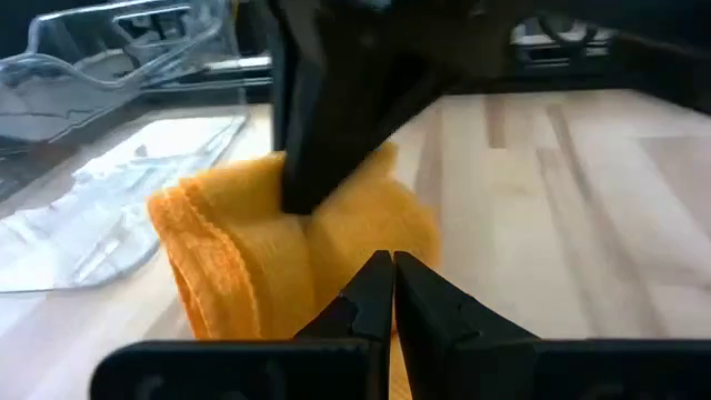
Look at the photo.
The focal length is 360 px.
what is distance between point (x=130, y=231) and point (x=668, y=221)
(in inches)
12.2
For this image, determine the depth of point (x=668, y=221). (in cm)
17.7
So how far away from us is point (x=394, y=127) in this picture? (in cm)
10.9
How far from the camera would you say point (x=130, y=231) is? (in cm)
23.4
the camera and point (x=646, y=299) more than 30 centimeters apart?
Nope.
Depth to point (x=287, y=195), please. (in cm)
11.7
